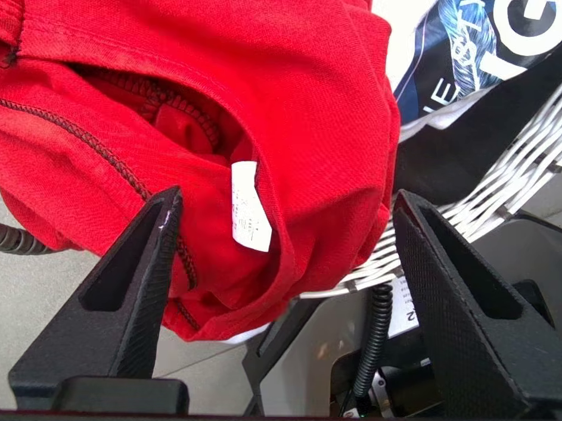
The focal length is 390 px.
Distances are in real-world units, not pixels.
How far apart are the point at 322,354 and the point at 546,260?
0.980 ft

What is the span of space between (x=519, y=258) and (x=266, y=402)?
1.145 ft

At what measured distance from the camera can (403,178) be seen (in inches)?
11.62

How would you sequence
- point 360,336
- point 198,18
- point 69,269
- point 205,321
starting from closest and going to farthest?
point 198,18 < point 205,321 < point 360,336 < point 69,269

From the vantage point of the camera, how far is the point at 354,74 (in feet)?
0.452

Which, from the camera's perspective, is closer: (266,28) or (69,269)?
(266,28)

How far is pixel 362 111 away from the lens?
140 millimetres

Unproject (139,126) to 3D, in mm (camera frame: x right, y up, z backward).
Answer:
(-52, 31, -139)

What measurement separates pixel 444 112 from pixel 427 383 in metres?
0.380

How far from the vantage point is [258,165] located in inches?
5.56

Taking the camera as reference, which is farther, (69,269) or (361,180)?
(69,269)

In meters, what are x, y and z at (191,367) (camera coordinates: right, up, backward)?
(-0.176, -0.307, -0.739)

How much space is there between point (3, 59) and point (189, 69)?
0.220 ft

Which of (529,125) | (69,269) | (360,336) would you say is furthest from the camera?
(69,269)

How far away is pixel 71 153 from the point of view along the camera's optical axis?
0.135m

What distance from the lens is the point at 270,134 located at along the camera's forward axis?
145 millimetres

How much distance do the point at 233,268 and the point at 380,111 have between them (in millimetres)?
87

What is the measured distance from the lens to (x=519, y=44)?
24.4cm

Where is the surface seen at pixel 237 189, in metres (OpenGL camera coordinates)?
(-0.017, 0.008, -0.146)

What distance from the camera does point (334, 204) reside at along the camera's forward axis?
146 mm

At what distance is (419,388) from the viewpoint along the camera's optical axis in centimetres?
49.3

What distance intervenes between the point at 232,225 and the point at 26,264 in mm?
558

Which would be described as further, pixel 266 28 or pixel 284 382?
pixel 284 382
